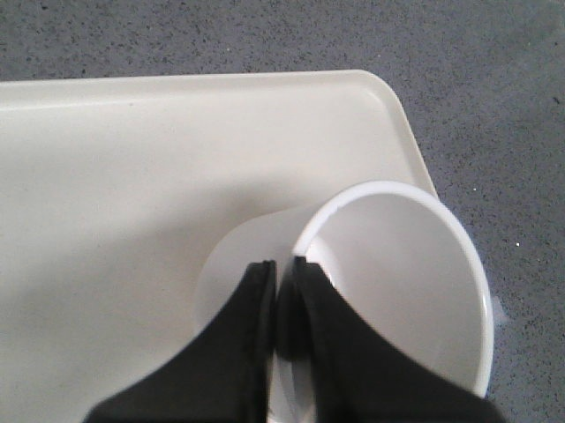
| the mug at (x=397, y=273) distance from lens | 19.1 cm. |
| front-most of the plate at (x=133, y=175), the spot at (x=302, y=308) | The spot at (x=302, y=308). |
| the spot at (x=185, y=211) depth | 24.2 cm. |
